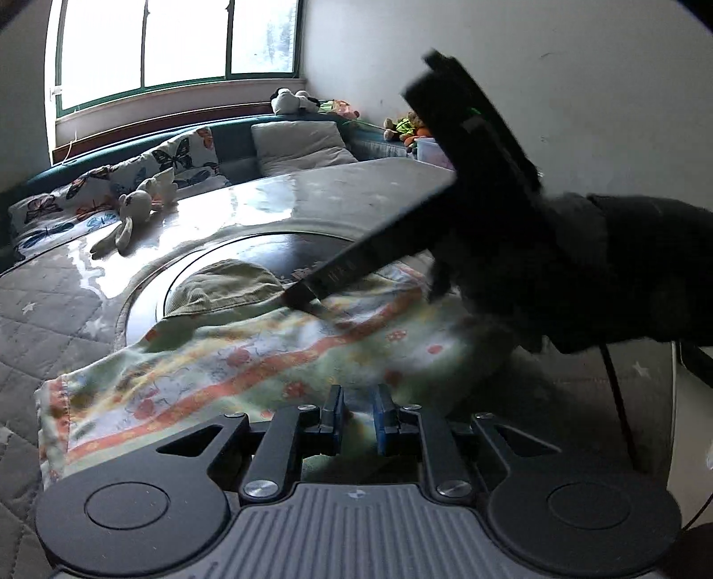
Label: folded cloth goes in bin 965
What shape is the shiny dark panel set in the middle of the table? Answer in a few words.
Round, like a disc

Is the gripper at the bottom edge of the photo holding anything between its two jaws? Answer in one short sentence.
No, its jaws are apart with nothing gripped between them.

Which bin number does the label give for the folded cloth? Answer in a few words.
Bin 965

Does the spot at pixel (113, 349) fall at a range of less than 0.1 metres from the camera? Answer yes or no.
no

Taking 0.11 metres as the threshold, is the shirt @ (250, 356) beyond it from the camera? Answer yes or no.
yes

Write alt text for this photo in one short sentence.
A dark gripper reaches from the right over a patterned cloth on a grey table, with cushions and soft toys behind.

Depth estimate for the spot at pixel (578, 88), please. In metres, please.
approx. 1.072 metres

